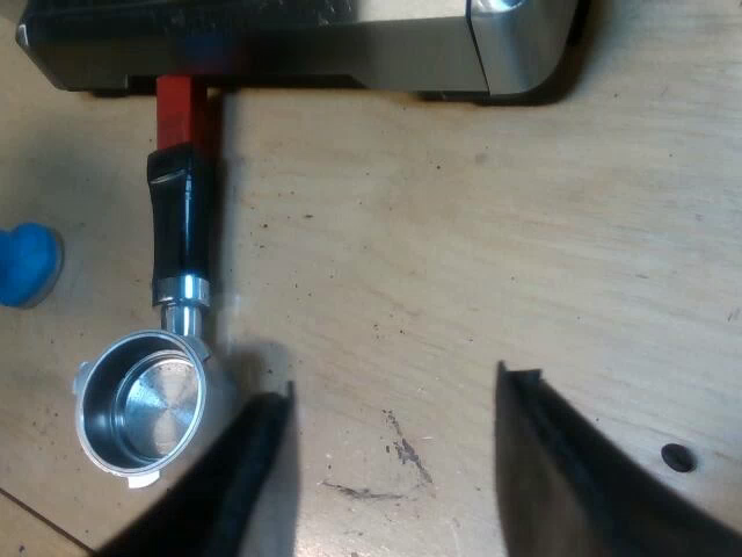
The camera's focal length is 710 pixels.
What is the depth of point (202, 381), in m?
0.276
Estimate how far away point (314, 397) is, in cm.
29.0
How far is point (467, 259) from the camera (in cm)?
27.6
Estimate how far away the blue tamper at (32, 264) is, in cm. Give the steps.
Actual span ≈ 4.9 cm
Edges: (32, 223), (32, 306)
Span in the image = 306 - 223 = 83 px
Depth = focal length × actual span / span in the image = 710 × 4.9 / 83 = 41.9 cm
